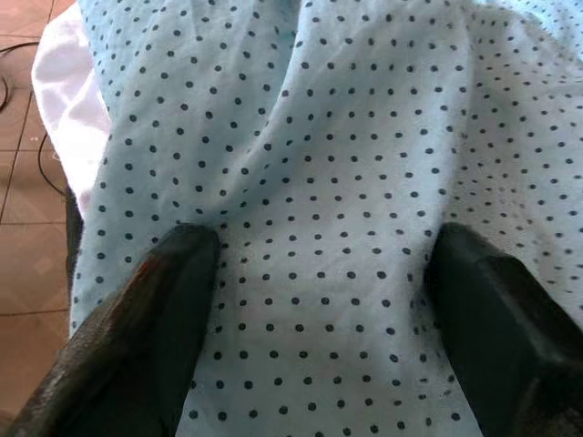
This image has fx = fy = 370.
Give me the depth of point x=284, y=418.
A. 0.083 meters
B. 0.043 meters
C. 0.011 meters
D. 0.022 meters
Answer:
A. 0.083 meters
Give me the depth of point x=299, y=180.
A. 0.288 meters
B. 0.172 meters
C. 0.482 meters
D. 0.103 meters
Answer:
D. 0.103 meters
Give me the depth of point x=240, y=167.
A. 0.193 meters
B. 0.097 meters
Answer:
B. 0.097 meters
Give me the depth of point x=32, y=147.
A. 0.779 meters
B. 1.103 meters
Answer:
A. 0.779 meters
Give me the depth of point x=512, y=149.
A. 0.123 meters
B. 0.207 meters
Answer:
A. 0.123 meters
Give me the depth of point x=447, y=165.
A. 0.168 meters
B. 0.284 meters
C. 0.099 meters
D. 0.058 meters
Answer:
C. 0.099 meters
